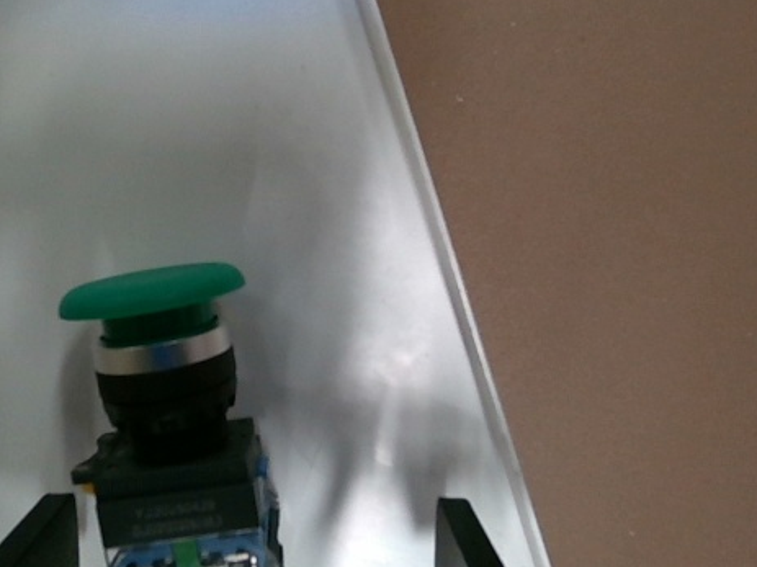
To center the gripper on the green-capped button near (169,430), go left or right?
Options: right | left
left
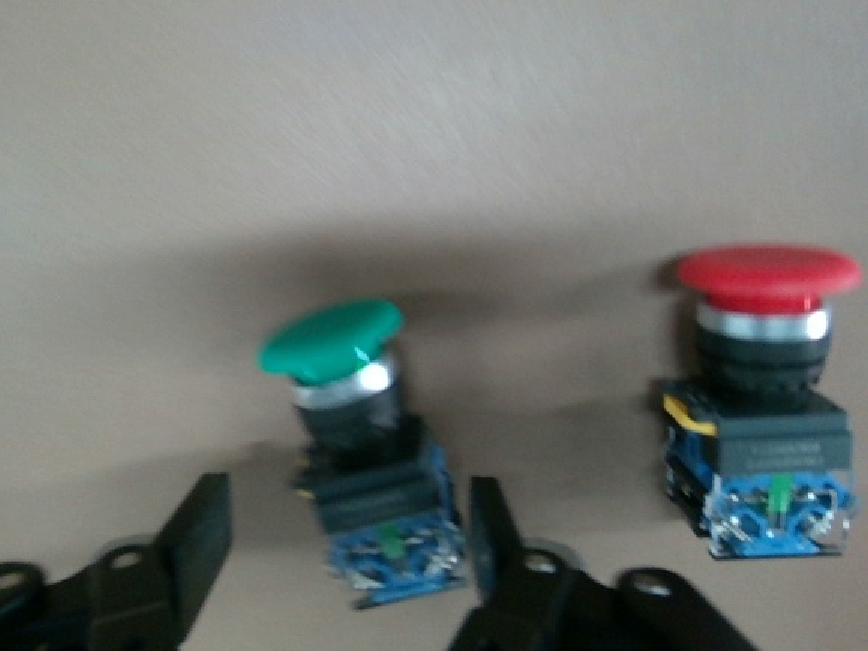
To center the gripper on the red-capped button near (766,396), go left or right?
Options: right | left
right
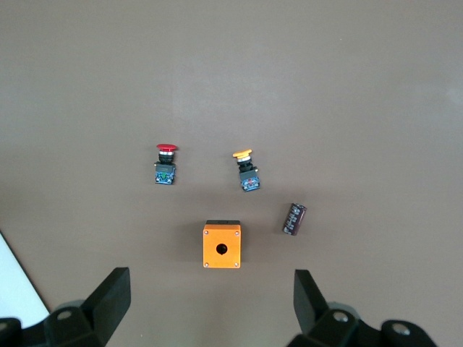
To center the gripper on the dark cylinder, go left or right?
Options: left | right
right
